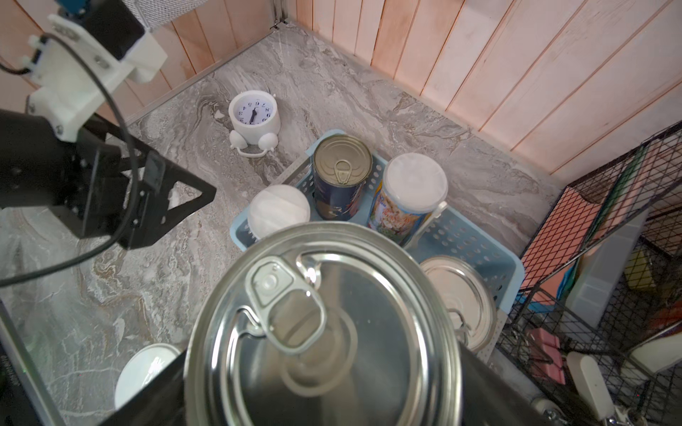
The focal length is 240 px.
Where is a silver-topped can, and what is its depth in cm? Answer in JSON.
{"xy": [342, 157], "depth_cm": 30.7}
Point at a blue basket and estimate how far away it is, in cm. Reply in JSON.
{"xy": [453, 237], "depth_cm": 33.8}
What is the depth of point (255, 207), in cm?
25.8
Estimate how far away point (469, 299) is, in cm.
23.8
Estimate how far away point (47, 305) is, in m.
0.33
